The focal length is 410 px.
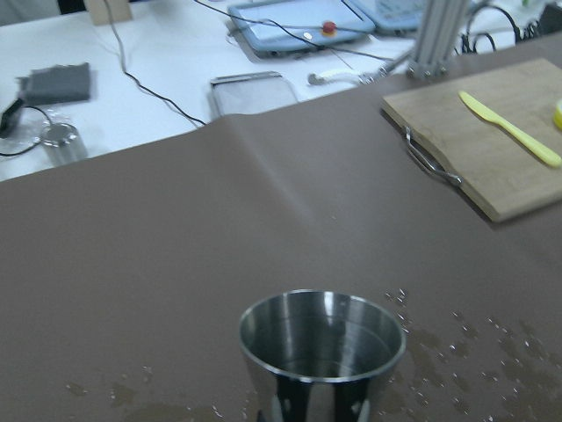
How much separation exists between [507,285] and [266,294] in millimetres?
246

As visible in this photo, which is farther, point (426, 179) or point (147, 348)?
point (426, 179)

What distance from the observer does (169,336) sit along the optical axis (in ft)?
1.215

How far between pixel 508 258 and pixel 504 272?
21 millimetres

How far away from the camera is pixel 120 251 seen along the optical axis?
42.9cm

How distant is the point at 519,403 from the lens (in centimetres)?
34.1

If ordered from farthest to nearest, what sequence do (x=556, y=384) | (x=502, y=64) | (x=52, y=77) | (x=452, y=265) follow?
(x=52, y=77) → (x=502, y=64) → (x=452, y=265) → (x=556, y=384)

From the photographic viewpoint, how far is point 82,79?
0.789 metres

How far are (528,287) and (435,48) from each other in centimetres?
39.0

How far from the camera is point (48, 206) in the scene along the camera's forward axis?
467 millimetres

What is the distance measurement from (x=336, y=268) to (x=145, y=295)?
193 millimetres

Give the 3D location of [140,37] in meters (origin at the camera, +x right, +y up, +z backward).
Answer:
(-0.326, 0.405, -0.940)

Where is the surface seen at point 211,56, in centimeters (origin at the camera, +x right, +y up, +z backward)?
(-15.4, 34.3, -89.6)

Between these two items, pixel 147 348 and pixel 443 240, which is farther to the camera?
pixel 443 240

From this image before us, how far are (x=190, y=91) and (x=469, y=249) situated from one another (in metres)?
0.600

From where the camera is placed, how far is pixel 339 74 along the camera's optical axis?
0.847 meters

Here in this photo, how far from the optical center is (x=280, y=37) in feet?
2.934

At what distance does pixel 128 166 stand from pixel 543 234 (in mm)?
499

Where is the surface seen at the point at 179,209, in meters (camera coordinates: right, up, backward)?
(-0.117, 0.004, -0.469)

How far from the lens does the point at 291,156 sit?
534 mm

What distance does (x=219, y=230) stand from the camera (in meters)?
0.450

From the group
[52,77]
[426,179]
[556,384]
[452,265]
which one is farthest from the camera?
[52,77]

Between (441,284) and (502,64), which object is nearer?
(441,284)
